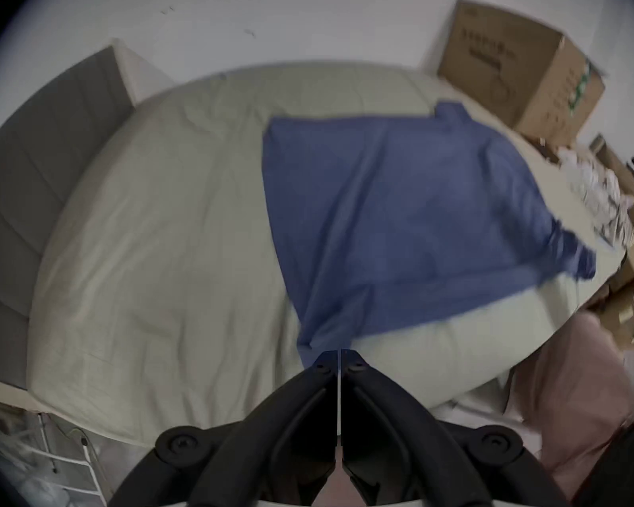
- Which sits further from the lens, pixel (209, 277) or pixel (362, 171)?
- Pixel (362, 171) is more distant.
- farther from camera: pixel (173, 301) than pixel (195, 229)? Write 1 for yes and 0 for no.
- 0
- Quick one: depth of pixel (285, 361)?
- I'd say 8.3 inches.
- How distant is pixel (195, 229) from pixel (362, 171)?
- 9.8 inches
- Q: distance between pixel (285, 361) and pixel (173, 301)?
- About 5.8 inches apart.
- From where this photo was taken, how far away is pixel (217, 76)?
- Pixel (217, 76) sits about 21.8 inches away.
